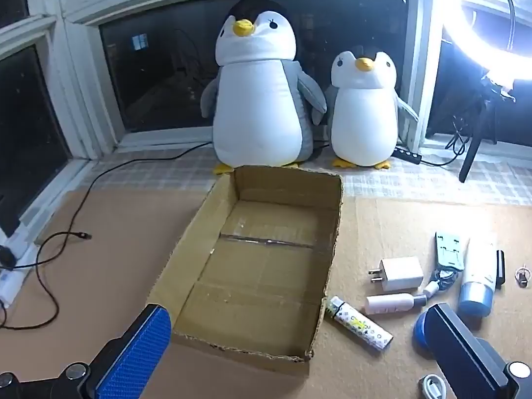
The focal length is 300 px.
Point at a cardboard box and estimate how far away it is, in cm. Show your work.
Location: (242, 282)
Endpoints: (174, 248), (328, 276)
Span in the image = sqrt((328 - 174)**2 + (276 - 248)**2) = 157 px
Actual span ~ 18.4 cm
Depth = focal length * actual span / span in the image = 300 * 18.4 / 157 = 35.2 cm
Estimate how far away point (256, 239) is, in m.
0.406
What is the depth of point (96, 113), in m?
0.557
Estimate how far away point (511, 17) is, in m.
0.302
